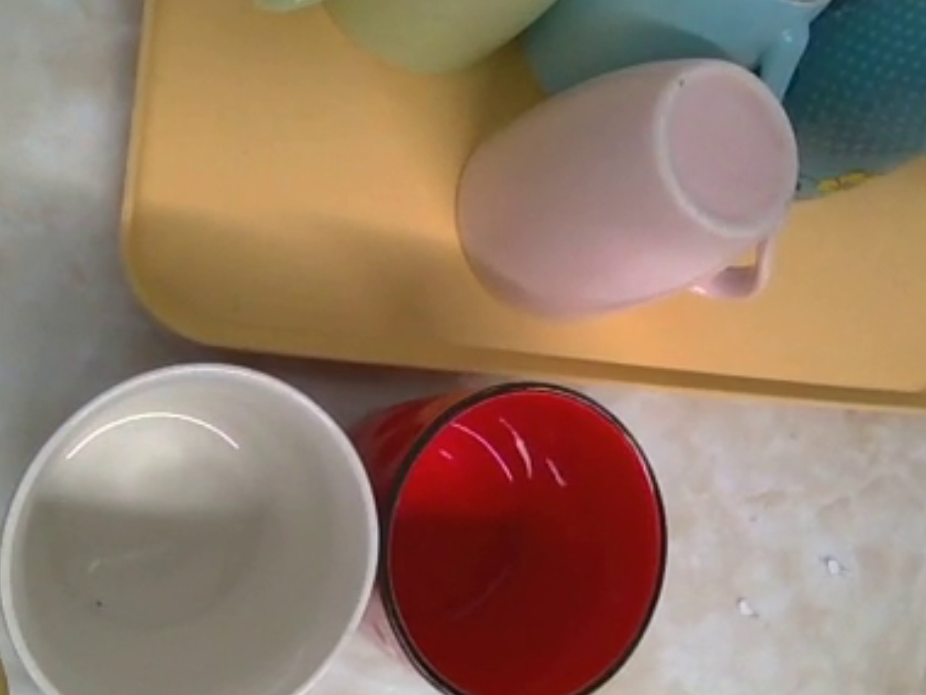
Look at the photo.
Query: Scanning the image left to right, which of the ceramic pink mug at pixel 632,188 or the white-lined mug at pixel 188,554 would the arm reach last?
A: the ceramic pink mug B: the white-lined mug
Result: A
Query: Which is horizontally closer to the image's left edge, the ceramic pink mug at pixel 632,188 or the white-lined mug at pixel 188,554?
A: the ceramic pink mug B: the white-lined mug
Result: B
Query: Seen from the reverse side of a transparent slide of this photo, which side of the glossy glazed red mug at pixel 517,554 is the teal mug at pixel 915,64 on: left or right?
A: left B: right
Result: A
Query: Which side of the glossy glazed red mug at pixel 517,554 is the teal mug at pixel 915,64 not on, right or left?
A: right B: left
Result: B
